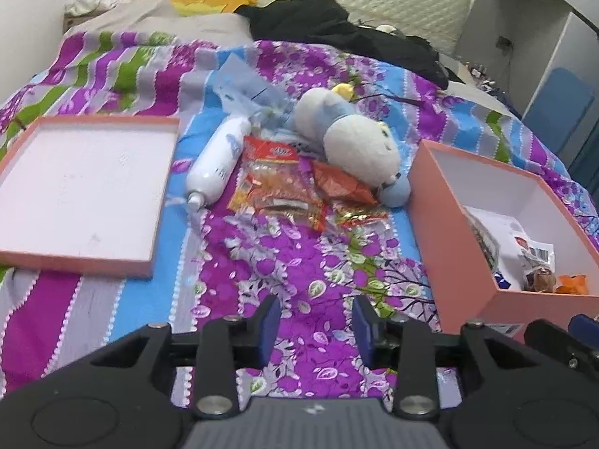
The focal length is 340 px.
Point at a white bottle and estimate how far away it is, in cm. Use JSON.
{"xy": [218, 161], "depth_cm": 48.5}
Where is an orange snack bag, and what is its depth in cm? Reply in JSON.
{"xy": [278, 183], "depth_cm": 53.0}
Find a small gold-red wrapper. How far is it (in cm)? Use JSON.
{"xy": [359, 216], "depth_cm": 54.0}
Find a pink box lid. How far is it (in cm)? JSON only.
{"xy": [65, 183], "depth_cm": 42.6}
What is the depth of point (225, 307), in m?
0.36
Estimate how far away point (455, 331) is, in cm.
38.1
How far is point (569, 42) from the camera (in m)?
1.40
